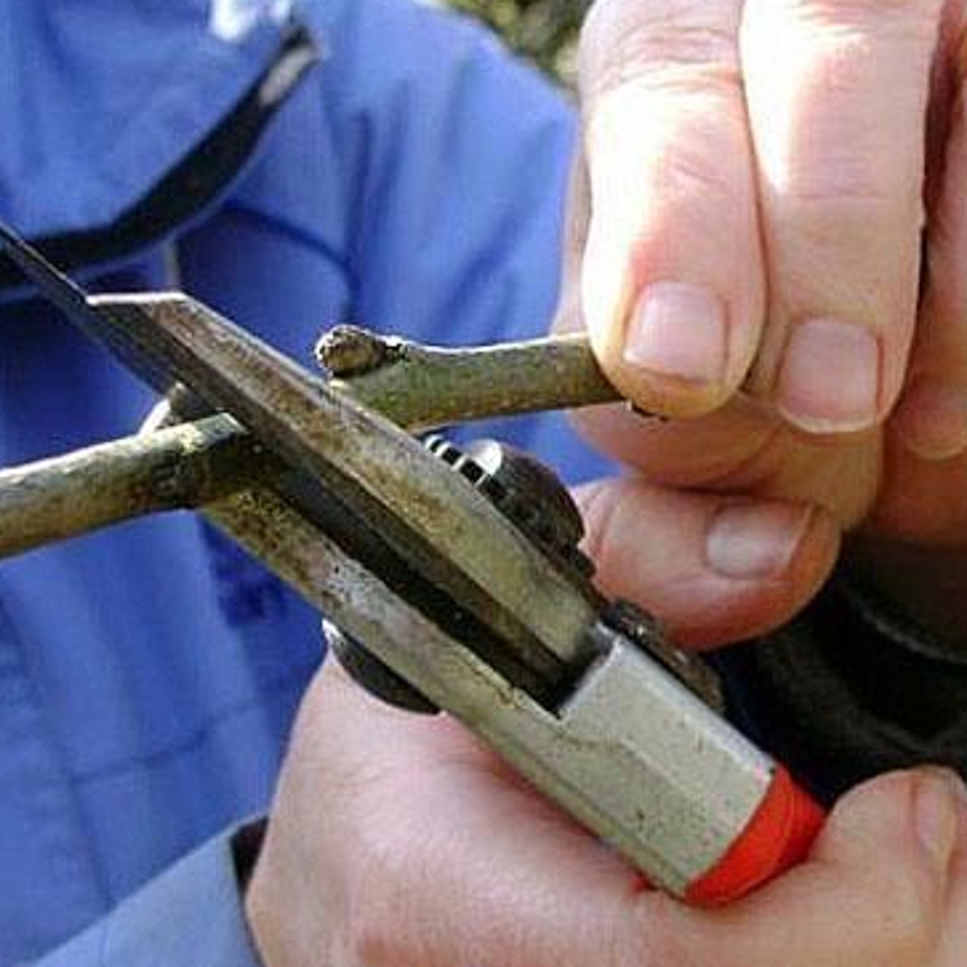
Prompt: How much distance separates the camera from the pruning shears?
[A] 26.8 inches
[B] 45.6 inches
[C] 15.8 inches
[D] 77.5 inches
Response: [C] 15.8 inches

